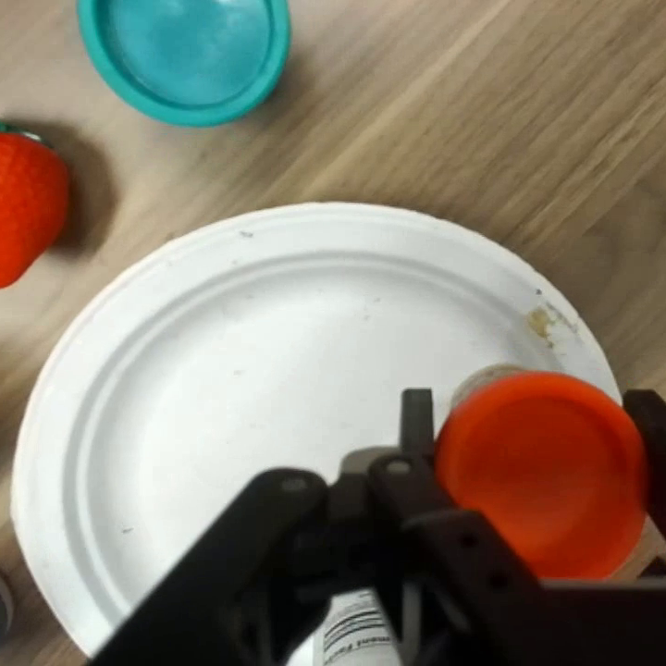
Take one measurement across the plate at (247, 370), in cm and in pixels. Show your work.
Real size ≈ 19.2 cm
Edges: (10, 505), (523, 260)
Size in pixels = √((523 - 10)² + (505 - 260)²) = 569 px
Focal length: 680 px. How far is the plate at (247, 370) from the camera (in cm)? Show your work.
Distance = focal length · real size / size in pixels = 680 · 19.2 / 569 = 22.9 cm
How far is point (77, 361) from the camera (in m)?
0.220
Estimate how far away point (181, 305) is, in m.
0.222
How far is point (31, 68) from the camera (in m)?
0.216
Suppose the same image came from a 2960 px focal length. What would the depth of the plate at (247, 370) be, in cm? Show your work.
Distance = focal length · real size / size in pixels = 2960 · 19.2 / 569 = 99.9 cm
